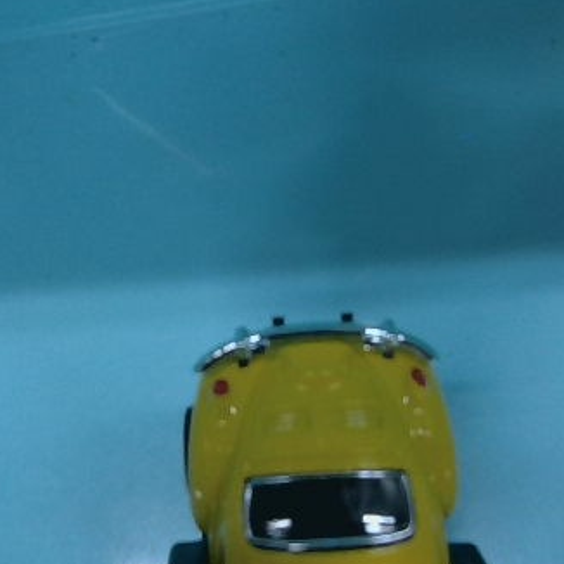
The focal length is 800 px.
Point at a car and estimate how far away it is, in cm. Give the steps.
Pixel: (320, 464)
Endpoints: (194, 514), (448, 514)
Size in pixels = 448 − 194 = 254 px
Real size ≈ 4.2 cm
Depth = focal length × real size / size in pixels = 800 × 4.2 / 254 = 13.2 cm
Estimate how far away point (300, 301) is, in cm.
18.5
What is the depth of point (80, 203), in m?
0.189
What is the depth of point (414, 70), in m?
0.166
